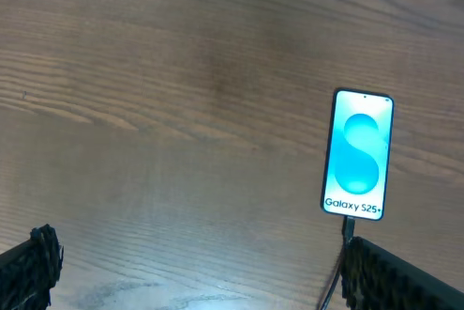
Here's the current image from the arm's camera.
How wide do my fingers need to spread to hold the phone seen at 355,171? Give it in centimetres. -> 7.4
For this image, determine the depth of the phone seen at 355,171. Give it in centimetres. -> 37.5
